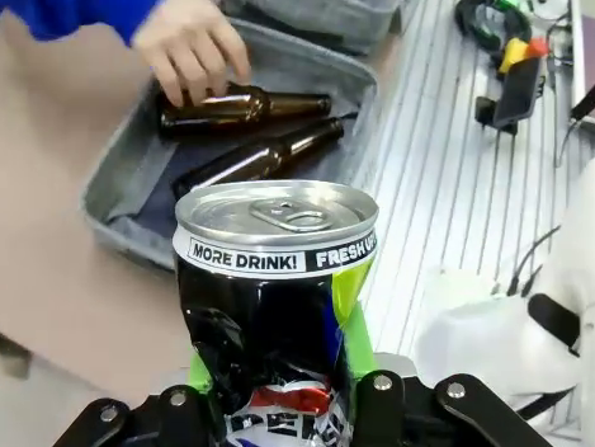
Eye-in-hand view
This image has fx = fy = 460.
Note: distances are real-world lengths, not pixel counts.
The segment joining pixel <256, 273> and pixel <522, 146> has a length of 76 centimeters.
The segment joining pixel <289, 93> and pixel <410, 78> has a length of 36 centimeters.
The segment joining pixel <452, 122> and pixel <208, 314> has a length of 72 centimeters.
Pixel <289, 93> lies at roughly 49 centimeters from the camera.
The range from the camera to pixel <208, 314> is 11 centimeters.
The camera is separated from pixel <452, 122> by 74 centimeters.
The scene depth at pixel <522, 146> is 73 centimeters.
